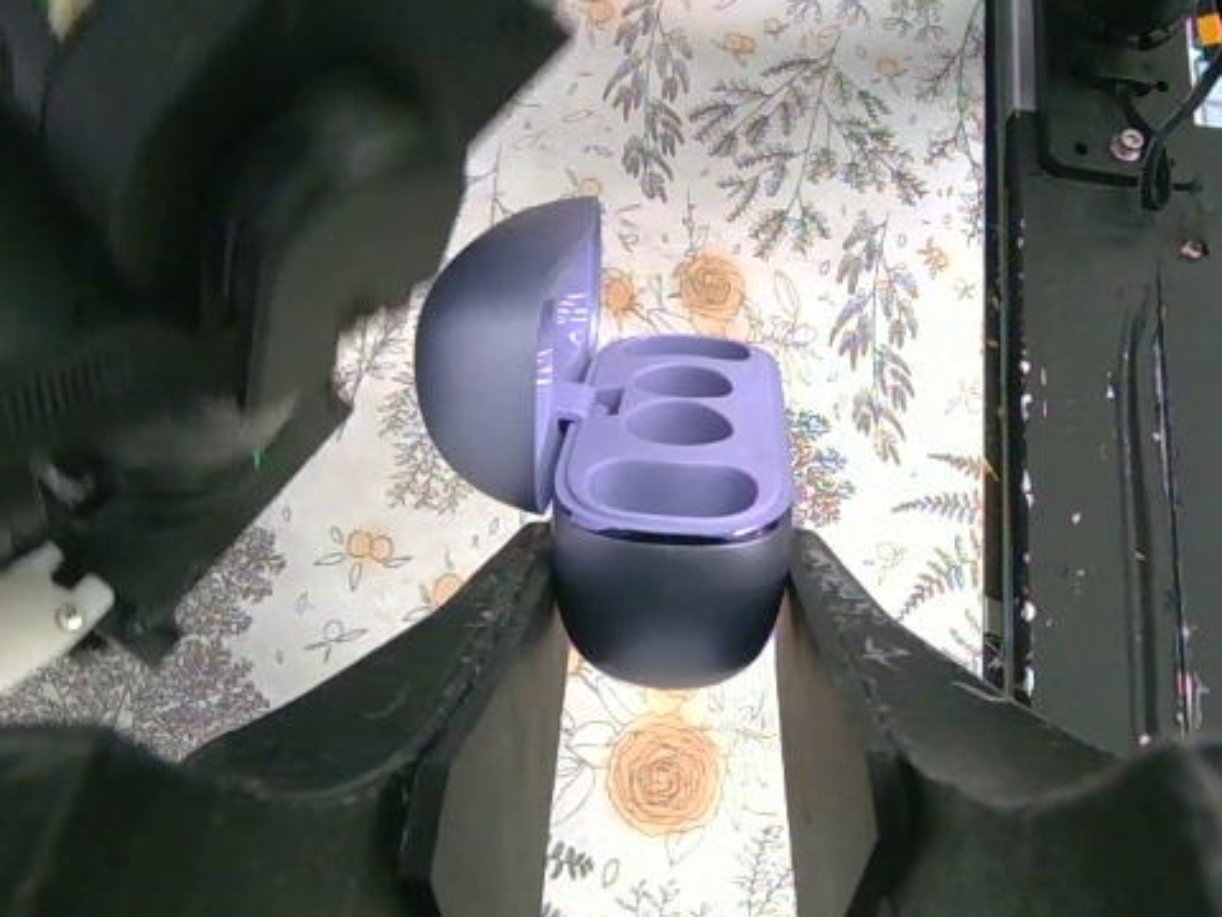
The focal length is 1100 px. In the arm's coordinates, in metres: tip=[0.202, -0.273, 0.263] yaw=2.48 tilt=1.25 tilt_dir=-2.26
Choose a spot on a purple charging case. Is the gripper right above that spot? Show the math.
Purple charging case: at (622, 434)
Going straight down, the gripper lands at: (669, 551)
Offset right in the picture: about -0.008 m
Offset up in the picture: about 0.007 m
Picture right, in the arm's axes = (cos(yaw), sin(yaw)) = (cos(2.48), sin(2.48)) = (-0.789, 0.614)
Picture up, in the arm's axes = (-sin(yaw), cos(yaw)) = (-0.614, -0.789)
Move = offset right * picture right + offset up * picture up = -0.008 * (-0.789, 0.614) + 0.007 * (-0.614, -0.789) = (0.002, -0.010) m
Target = tip + move = (0.202, -0.273) + (0.002, -0.010) = (0.204, -0.283) m
Length of the move = sqrt(0.002^2 + (-0.010)^2) = 0.010 m
Lined up (within 0.02 m)? 0.010 < 0.02, so yes
